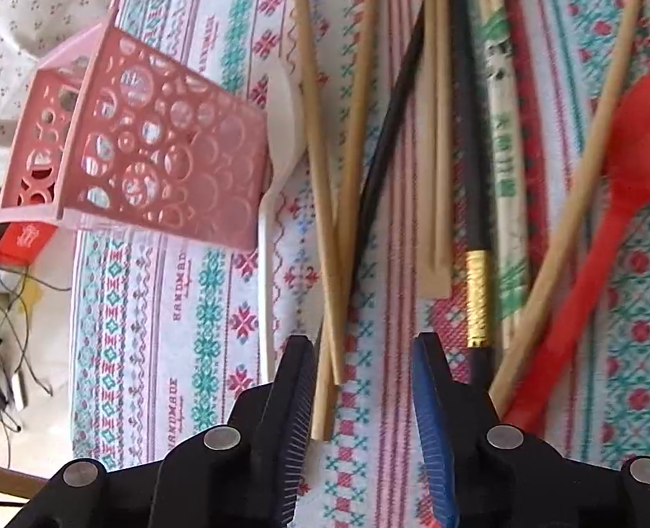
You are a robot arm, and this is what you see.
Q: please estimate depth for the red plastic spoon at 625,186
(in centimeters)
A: 12.6 cm
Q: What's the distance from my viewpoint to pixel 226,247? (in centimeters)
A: 20.0 cm
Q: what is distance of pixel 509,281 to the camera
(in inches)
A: 5.8 in
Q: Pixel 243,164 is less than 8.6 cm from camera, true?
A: No
